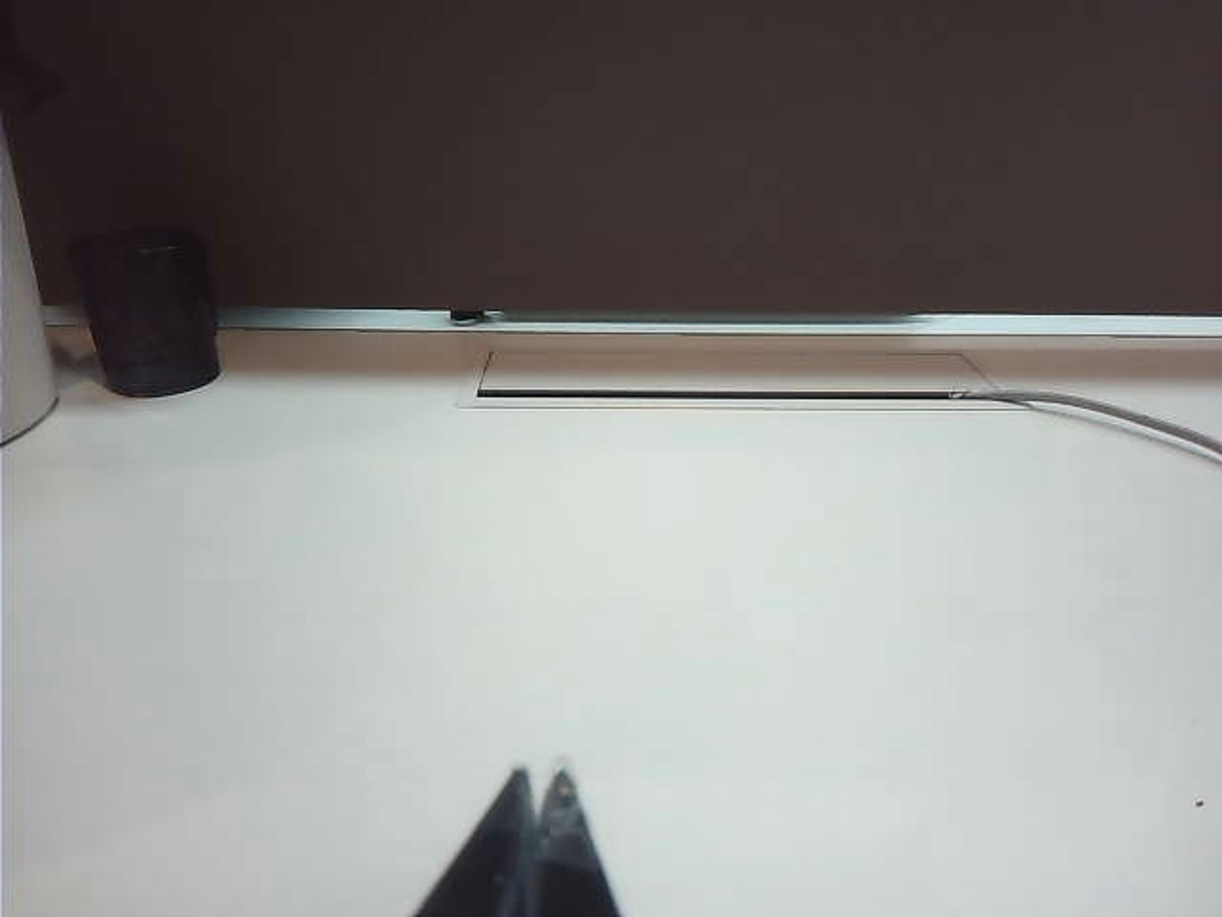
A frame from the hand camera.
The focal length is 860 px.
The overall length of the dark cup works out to 11.1cm.
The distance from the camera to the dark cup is 56.8cm.
